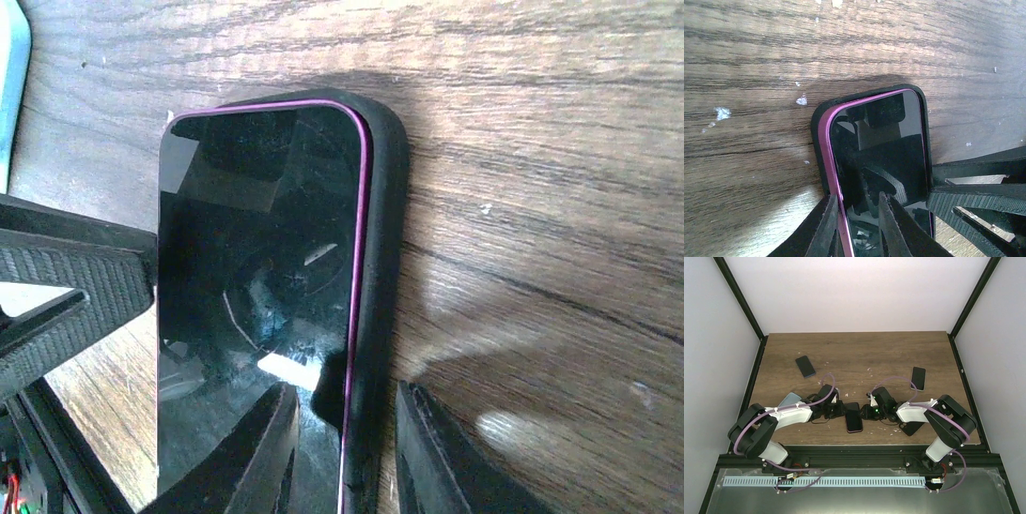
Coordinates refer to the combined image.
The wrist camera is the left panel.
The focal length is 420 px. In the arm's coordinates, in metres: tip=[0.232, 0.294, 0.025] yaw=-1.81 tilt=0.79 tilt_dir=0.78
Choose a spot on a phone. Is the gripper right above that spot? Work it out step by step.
Phone: pixel (257, 236)
Where the gripper would land: (346, 407)
Offset right in the image: about -0.025 m
Offset up in the image: about 0.039 m
Image right, in the arm's axes = (cos(yaw), sin(yaw)) = (cos(-1.81), sin(-1.81)) = (-0.237, -0.972)
Image up, in the arm's axes = (-sin(yaw), cos(yaw)) = (0.972, -0.237)
Move = offset right * image right + offset up * image up = -0.025 * (-0.237, -0.972) + 0.039 * (0.972, -0.237) = (0.044, 0.015) m
New position = tip + move = (0.232, 0.294) + (0.044, 0.015) = (0.276, 0.309) m
Distance to move = sqrt(0.044^2 + 0.015^2) = 0.046 m
Lined up (within 0.02 m)? 0.046 >= 0.02, so no
